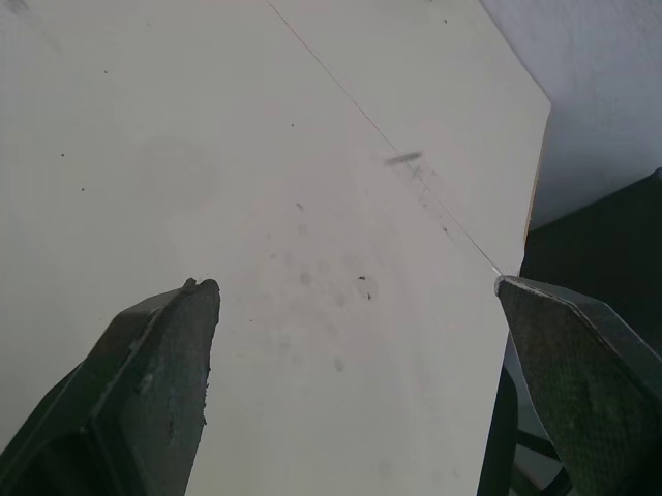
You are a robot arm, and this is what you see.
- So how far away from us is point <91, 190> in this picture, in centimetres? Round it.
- Approx. 17 centimetres
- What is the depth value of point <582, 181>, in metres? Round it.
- Approx. 0.77 metres
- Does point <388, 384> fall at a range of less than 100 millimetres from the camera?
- Nope
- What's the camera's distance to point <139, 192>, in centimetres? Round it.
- Approx. 18 centimetres
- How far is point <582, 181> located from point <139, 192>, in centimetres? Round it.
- Approx. 83 centimetres
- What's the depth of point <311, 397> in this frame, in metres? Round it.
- Approx. 0.20 metres
